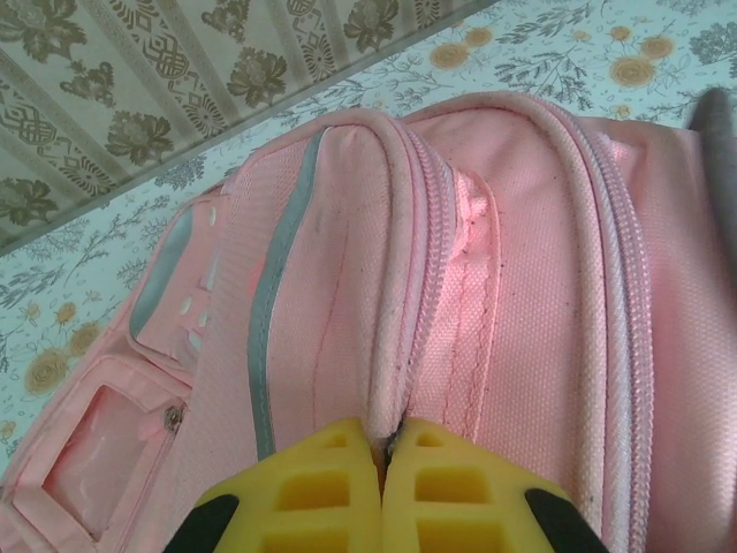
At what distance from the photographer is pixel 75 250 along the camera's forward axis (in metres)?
0.451

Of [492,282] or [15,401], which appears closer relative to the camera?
[492,282]

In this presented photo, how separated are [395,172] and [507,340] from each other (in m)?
0.046

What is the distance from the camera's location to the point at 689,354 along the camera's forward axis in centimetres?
9.8

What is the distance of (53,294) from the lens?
431mm

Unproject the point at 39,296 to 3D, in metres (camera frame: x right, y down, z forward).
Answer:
(-0.325, 0.019, 0.433)

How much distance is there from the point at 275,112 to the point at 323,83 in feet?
0.211

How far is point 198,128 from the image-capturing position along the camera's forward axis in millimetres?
495

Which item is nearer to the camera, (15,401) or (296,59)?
(15,401)

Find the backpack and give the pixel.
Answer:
(346, 265)

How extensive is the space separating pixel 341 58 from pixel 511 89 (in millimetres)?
196

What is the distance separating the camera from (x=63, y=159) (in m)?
0.452

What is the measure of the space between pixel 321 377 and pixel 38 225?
0.531 meters

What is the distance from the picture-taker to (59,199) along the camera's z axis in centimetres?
48.4

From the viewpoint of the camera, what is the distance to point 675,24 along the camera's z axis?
45.0cm

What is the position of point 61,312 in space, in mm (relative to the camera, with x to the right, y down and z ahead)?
(-294, 34, 420)

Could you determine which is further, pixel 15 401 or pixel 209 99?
pixel 209 99

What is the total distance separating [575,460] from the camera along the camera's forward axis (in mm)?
91
